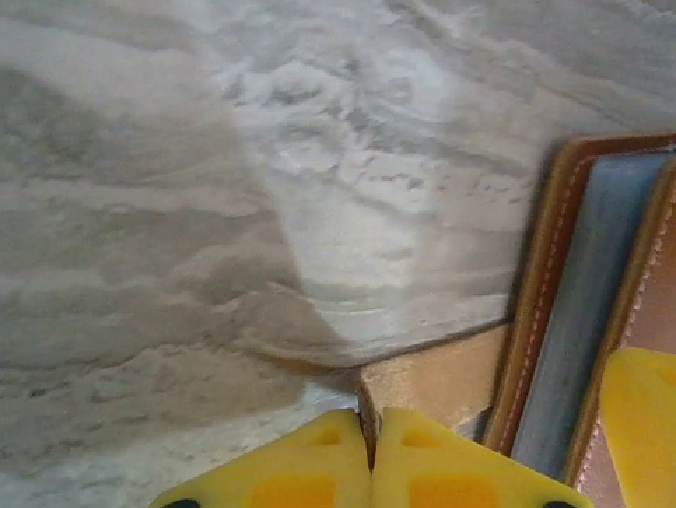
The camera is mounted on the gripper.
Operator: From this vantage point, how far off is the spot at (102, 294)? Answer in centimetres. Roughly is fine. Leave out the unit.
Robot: 7
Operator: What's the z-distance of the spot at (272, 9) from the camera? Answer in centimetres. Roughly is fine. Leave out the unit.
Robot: 6
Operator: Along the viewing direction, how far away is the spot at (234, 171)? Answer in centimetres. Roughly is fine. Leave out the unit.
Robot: 7
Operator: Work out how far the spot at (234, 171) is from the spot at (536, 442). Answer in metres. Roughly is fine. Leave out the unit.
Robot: 0.09
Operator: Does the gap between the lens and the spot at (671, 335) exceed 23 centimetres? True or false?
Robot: False
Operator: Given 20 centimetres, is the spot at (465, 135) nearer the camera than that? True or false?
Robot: True
